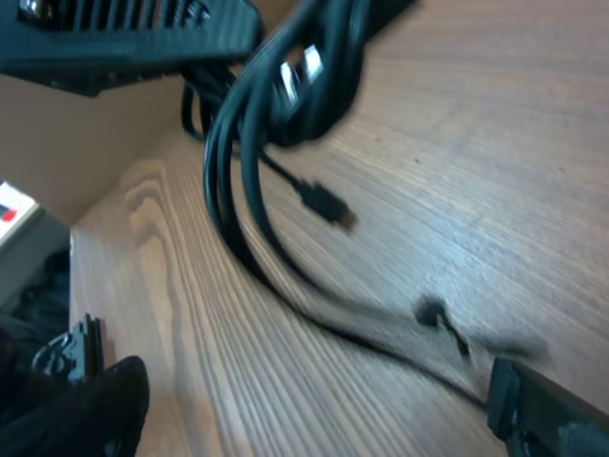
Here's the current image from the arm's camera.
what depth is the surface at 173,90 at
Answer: Approximately 827 millimeters.
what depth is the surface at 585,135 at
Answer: Approximately 270 millimeters.
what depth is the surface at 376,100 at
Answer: Approximately 449 millimeters.
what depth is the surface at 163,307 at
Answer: Approximately 468 millimeters.
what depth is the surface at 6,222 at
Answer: Approximately 1778 millimeters.
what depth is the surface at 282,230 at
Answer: Approximately 417 millimeters.
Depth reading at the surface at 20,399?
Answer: Estimated at 367 millimeters.
